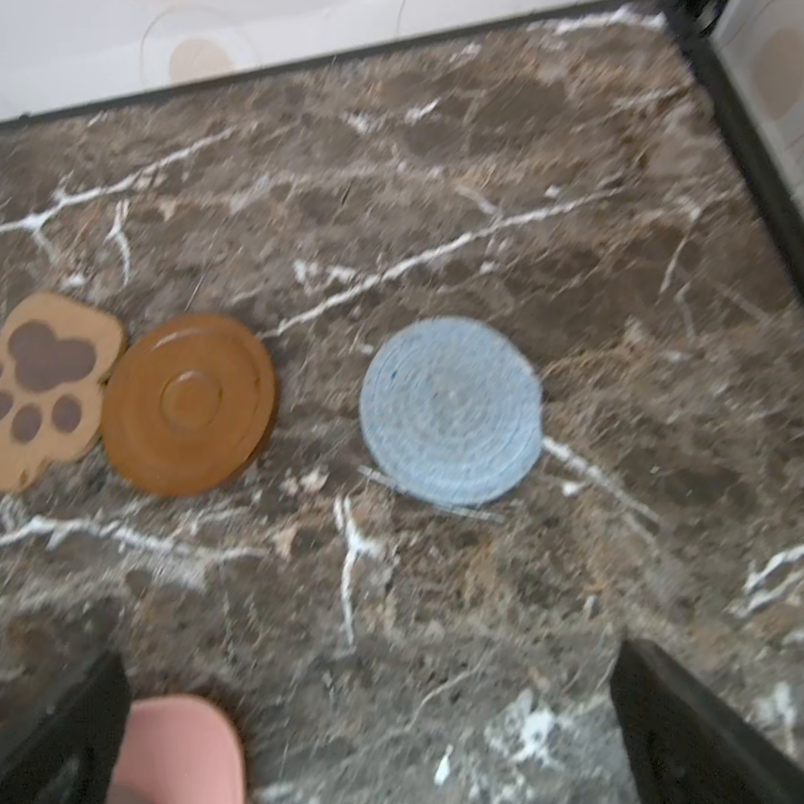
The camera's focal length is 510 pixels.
The brown wooden disc at x=193, y=383, left of the hand or right of it?
A: left
B: right
Answer: A: left
Follow the gripper's pointing line: does it get within 30 millimeters of the grey-blue coaster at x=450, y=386?
A: Yes
B: No
Answer: B: No
What's the camera's distance to the grey-blue coaster?
A: 155 millimeters
B: 586 millimeters
C: 1137 millimeters
D: 302 millimeters
Answer: D: 302 millimeters
how much further forward from fingertips to the brown wooden disc at x=193, y=383
A: 73 millimeters
B: 223 millimeters
C: 128 millimeters
Answer: B: 223 millimeters
